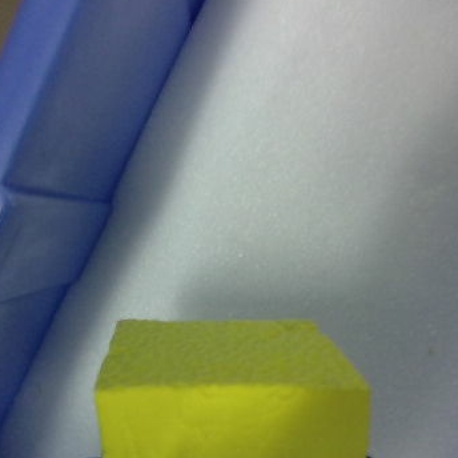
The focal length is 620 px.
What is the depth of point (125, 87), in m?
0.184
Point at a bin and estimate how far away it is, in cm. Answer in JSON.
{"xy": [107, 13], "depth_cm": 14.1}
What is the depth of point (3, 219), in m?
0.132
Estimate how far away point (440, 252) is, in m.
0.228
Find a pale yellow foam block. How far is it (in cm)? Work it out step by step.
Position in the image: (233, 421)
Edges: (103, 454), (365, 454)
Apparent size = 365 − 103 = 262 px
Physical size ≈ 5.5 cm
Depth = focal length × physical size / apparent size = 620 × 5.5 / 262 = 13.0 cm
